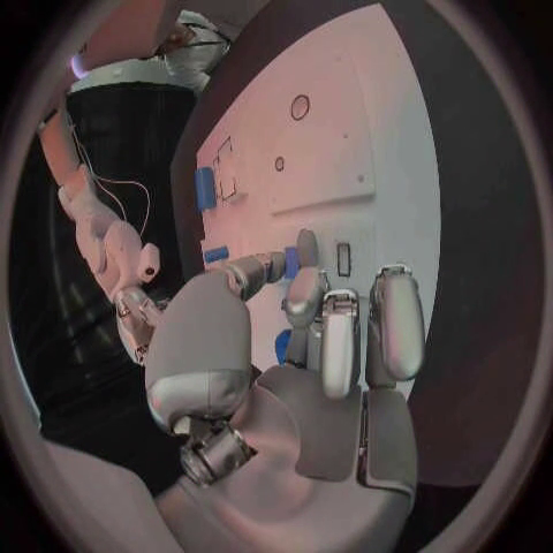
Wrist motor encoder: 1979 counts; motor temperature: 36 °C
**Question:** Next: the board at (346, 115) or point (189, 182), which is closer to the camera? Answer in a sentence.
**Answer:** The board at (346, 115) is in front.

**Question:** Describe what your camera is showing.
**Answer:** A grey robotic hand reaches over a pale board with outlined shapes and some blue objects, while another robot arm is visible on the left.

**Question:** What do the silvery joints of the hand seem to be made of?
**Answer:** Metal

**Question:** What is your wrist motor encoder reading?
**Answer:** My wrist motor encoder reads 1979 counts.

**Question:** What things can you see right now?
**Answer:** Robot hand, white board, blue objects, robot arm

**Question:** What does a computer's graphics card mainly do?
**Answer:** It processes and renders the images shown on the display.

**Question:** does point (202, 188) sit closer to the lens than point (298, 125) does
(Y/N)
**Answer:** N

